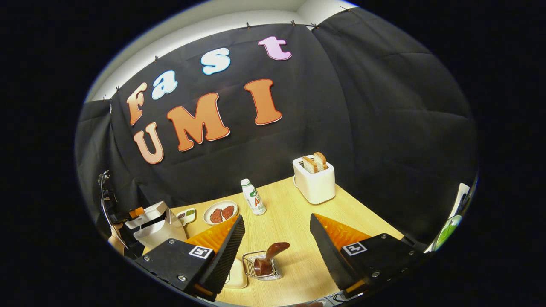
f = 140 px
Q1. Between pixel (305,203) and pixel (262,171), which is further from where the shot was taken? Use a full sentence.
A1. In terms of distance to the camera, between pixel (262,171) and pixel (305,203) the larger belongs to pixel (262,171).

Q2. For the log: distance between pixel (262,171) and pixel (361,98), in millimeters? Use a full sentence.
A2. The estimated distance from pixel (361,98) to pixel (262,171) is 792 mm.

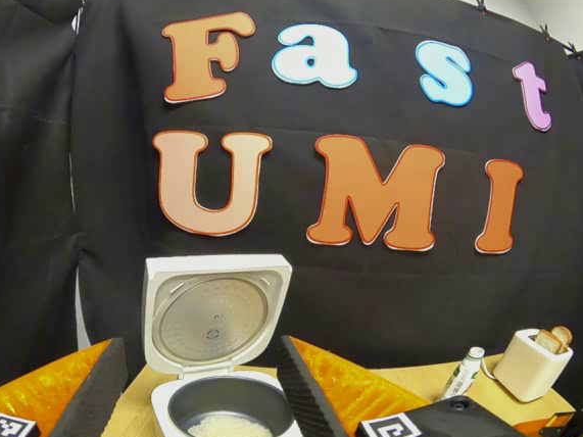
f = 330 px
Q3. Between pixel (32,198) and pixel (73,229), which is further from where the shot was taken? Use a full sentence.
A3. In terms of distance to the camera, between pixel (73,229) and pixel (32,198) the larger belongs to pixel (73,229).

Q4. For the log: distance between pixel (241,273) and pixel (213,129), in millimeters? Use a full sentence.
A4. The estimated distance from pixel (213,129) to pixel (241,273) is 528 mm.

